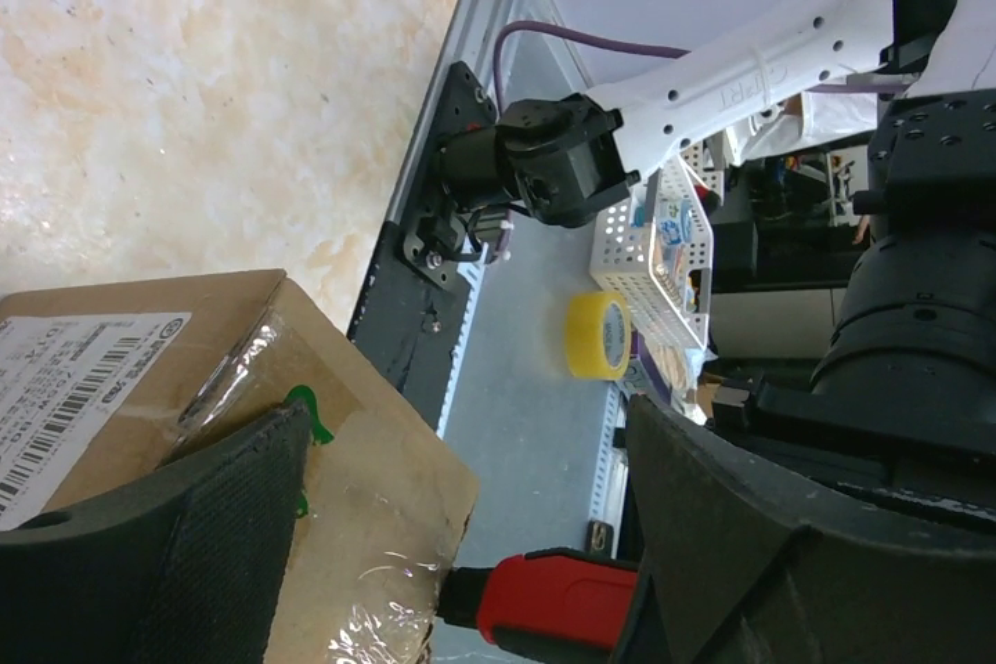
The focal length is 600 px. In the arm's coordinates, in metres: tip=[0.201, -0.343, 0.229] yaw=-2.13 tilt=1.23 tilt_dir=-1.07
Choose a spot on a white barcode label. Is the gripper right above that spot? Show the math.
White barcode label: pixel (11, 415)
Going straight down, the gripper lands at: (355, 406)
Error right in the image ≈ -0.057 m
Error up in the image ≈ -0.003 m
Image right, in the arm's axes = (cos(yaw), sin(yaw)) = (cos(-2.13), sin(-2.13)) = (-0.531, -0.848)
Image up, in the arm's axes = (-sin(yaw), cos(yaw)) = (0.848, -0.531)
Move = error right × image right + error up × image up = -0.057 × (-0.531, -0.848) + (-0.003) × (0.848, -0.531) = (0.028, 0.050) m
Goal = tip + move = (0.201, -0.343) + (0.028, 0.050) = (0.229, -0.293) m
Length of the move = √(0.028² + 0.050²) = 0.057 m
Lined up (within 0.02 m)? 0.057 ≥ 0.02, so no
